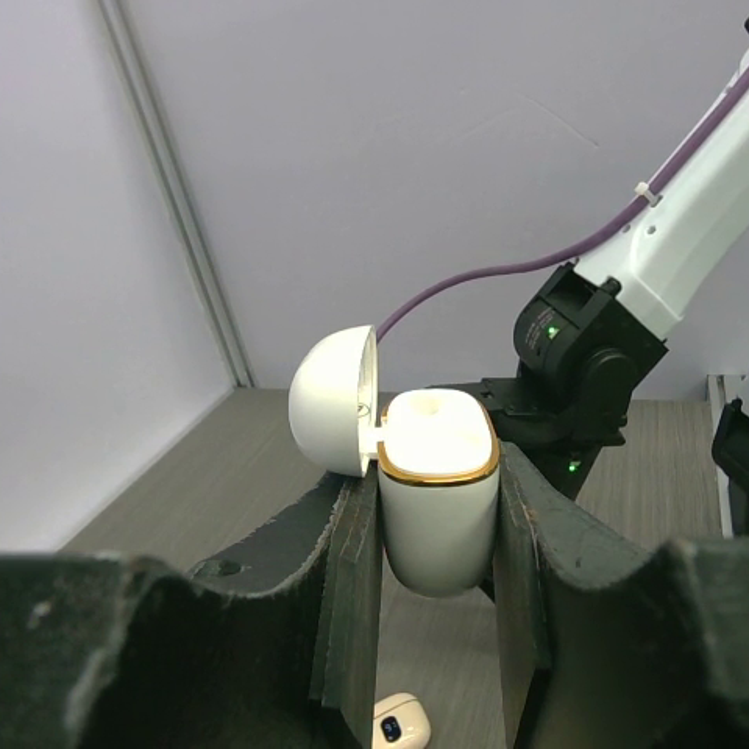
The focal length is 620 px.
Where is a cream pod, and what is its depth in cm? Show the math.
Location: (431, 443)
Endpoints: (323, 339), (490, 559)
Apparent size = sqrt((490 - 323)^2 + (559 - 339)^2) = 276 px
Real size: about 5.2 cm
Distance = focal length * real size / apparent size = 620 * 5.2 / 276 = 11.7 cm
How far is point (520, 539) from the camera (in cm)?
8.8
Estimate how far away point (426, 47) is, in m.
0.70
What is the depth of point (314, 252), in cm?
87.4
